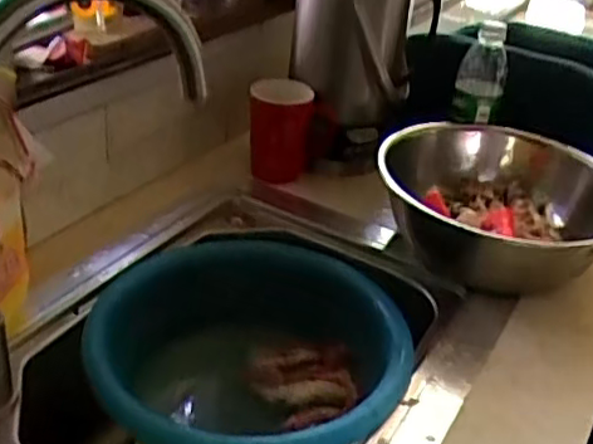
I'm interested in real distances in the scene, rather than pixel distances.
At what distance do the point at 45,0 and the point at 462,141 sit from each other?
0.621 m

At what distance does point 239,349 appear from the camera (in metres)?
0.828

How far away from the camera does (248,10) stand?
1.098 meters

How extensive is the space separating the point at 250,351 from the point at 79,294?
201 mm

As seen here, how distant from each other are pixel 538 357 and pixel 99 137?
52.5 cm

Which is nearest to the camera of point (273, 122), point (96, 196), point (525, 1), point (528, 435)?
point (528, 435)

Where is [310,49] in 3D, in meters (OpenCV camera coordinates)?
(0.019, -0.225, 0.966)

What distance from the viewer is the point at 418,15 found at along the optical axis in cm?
161.5

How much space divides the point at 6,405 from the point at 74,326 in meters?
0.113

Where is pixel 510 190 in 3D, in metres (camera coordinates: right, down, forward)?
(0.274, -0.040, 0.958)

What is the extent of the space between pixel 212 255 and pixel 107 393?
201 millimetres

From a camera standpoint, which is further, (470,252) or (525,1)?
(525,1)

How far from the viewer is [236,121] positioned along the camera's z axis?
1061 millimetres

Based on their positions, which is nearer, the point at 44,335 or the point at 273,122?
the point at 44,335

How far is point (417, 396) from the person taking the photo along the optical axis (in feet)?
2.226

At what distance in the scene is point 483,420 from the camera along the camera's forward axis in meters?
0.662

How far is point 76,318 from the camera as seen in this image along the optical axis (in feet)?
2.376

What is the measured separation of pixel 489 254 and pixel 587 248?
0.097m

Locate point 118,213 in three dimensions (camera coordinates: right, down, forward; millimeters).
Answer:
(-210, -10, 867)

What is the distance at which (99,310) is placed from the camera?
728 millimetres

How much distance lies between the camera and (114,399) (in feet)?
2.049

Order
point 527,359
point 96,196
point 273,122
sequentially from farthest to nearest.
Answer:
1. point 273,122
2. point 96,196
3. point 527,359

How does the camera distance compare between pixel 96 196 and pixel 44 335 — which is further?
pixel 96 196
